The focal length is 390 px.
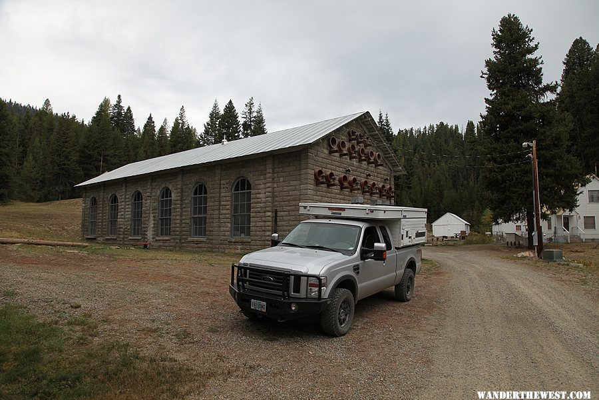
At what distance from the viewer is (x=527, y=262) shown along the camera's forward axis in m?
20.2

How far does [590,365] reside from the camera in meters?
5.30

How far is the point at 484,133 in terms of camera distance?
3025 cm

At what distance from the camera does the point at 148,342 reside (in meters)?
5.73

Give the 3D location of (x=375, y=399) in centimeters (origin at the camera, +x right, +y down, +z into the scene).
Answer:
(82, 214, 419)

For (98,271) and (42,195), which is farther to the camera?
(42,195)

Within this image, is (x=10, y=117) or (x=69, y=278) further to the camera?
(x=10, y=117)

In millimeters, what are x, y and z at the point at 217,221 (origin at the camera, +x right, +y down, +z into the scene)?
(-4694, 1207, 22453)

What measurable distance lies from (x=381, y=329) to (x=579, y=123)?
62028 millimetres

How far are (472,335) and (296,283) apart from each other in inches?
132

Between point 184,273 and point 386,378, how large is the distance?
9.35m

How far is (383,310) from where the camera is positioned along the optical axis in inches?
344

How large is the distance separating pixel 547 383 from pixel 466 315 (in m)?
3.83

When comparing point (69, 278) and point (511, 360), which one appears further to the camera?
point (69, 278)

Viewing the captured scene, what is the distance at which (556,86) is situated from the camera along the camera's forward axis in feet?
92.3

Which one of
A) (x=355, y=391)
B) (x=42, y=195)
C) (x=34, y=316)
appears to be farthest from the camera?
(x=42, y=195)

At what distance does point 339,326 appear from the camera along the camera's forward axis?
6.52 m

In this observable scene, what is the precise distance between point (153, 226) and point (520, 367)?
25.6 meters

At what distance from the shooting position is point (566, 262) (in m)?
18.9

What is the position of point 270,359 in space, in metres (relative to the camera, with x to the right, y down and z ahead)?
(-0.40, 2.17, 5.34)

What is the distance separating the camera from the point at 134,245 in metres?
28.9

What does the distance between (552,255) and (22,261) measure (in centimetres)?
2296

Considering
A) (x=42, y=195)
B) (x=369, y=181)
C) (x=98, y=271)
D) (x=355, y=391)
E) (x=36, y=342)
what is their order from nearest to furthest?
1. (x=355, y=391)
2. (x=36, y=342)
3. (x=98, y=271)
4. (x=369, y=181)
5. (x=42, y=195)
